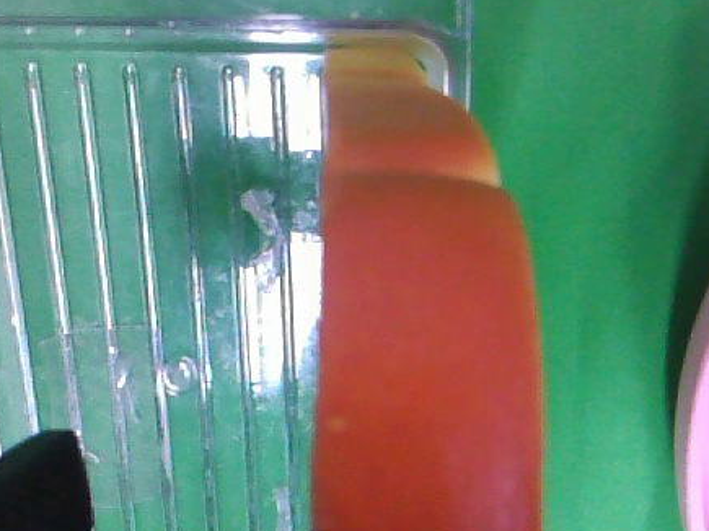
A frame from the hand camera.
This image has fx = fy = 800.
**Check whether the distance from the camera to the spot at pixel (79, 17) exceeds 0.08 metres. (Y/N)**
Y

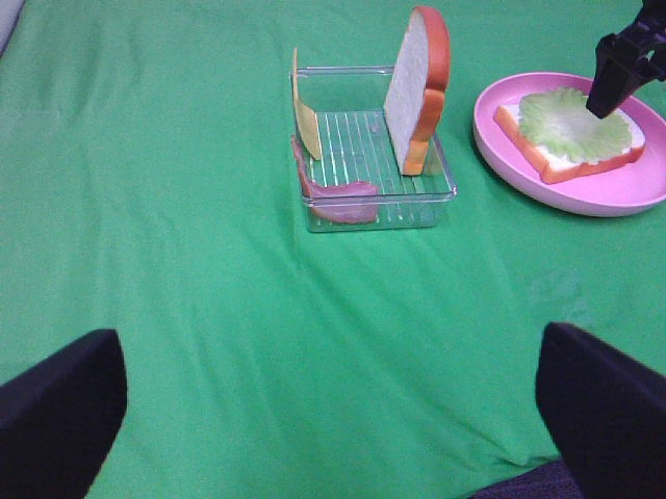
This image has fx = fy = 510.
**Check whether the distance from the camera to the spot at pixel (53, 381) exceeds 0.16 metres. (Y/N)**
N

